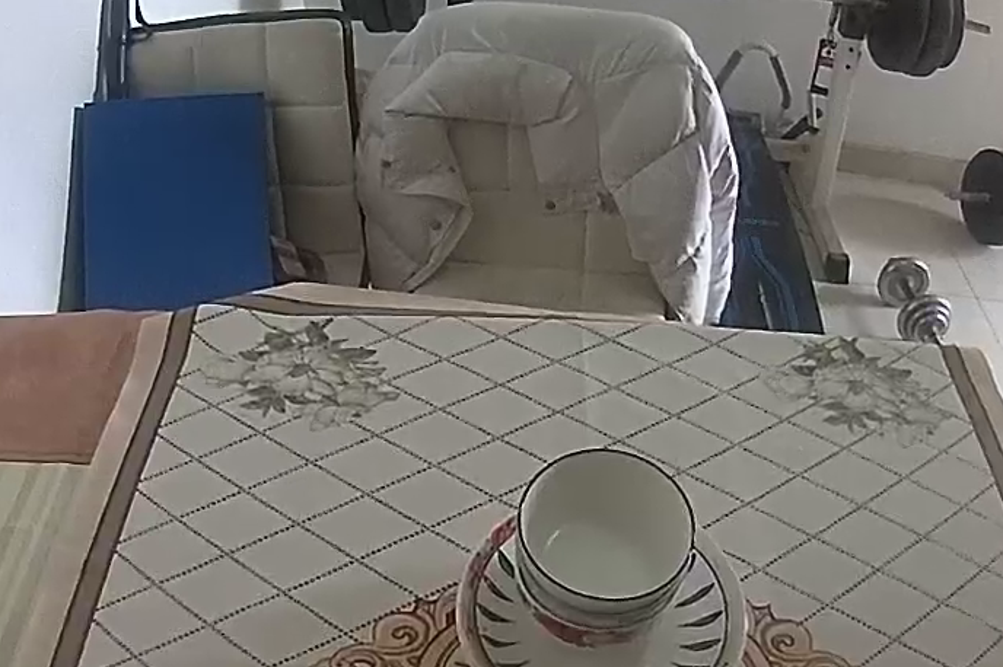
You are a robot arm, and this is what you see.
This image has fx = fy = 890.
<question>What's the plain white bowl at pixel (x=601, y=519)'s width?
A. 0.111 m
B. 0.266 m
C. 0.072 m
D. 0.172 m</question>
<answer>A</answer>
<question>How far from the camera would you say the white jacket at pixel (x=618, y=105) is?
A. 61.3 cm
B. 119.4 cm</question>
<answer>B</answer>
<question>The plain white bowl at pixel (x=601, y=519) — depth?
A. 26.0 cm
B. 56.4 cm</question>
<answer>B</answer>
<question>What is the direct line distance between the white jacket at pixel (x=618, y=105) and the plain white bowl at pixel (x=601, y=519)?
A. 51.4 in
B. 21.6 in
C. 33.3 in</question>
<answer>C</answer>
